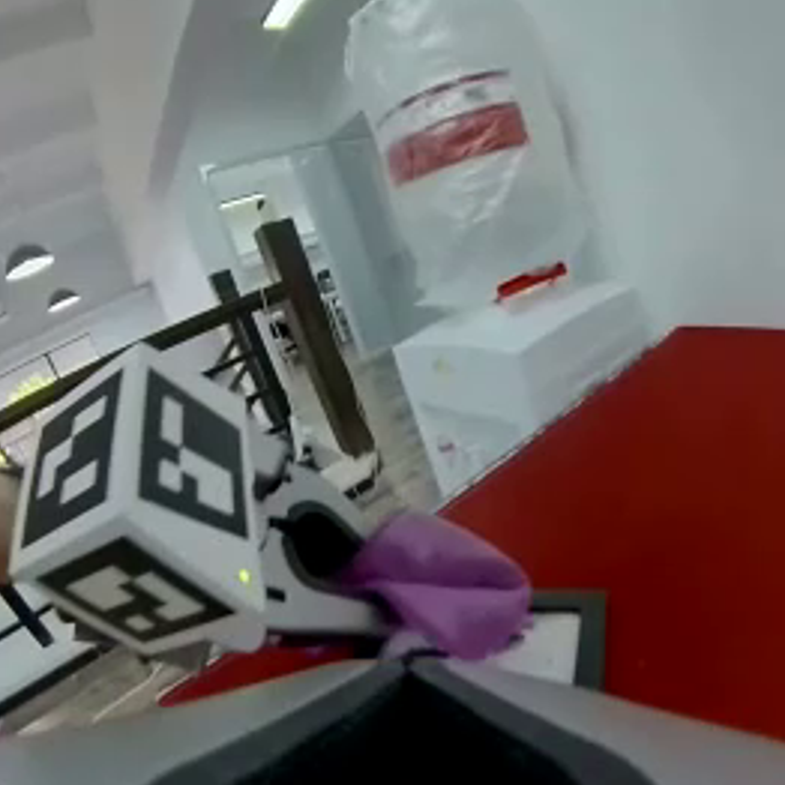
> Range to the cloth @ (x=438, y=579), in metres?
0.243 metres
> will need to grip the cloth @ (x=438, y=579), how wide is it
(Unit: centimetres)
6.1 centimetres
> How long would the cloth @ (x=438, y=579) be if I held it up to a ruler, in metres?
0.099 metres
